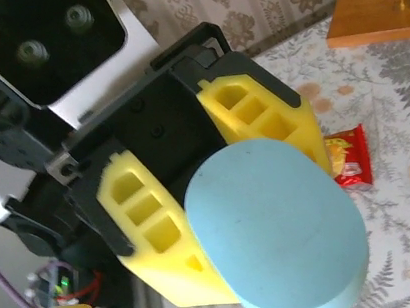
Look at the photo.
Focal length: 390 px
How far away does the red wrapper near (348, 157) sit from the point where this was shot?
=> About 41.9 centimetres
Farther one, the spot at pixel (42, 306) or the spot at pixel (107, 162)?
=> The spot at pixel (42, 306)
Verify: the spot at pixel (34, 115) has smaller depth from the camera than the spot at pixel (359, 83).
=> Yes
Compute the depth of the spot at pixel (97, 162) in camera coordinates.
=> About 15.0 centimetres
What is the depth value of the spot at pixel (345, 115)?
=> About 48.6 centimetres
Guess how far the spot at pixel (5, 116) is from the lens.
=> About 26.1 centimetres
